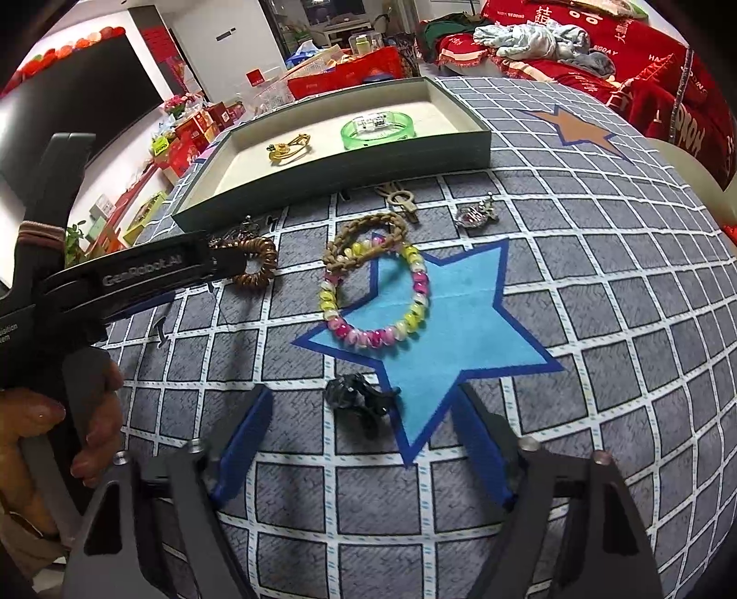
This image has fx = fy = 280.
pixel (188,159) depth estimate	69 in
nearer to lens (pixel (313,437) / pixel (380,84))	pixel (313,437)
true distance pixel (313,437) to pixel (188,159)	100 in
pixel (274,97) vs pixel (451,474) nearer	pixel (451,474)
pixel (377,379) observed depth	5 in
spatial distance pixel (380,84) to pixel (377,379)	15 in
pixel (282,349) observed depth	6 in
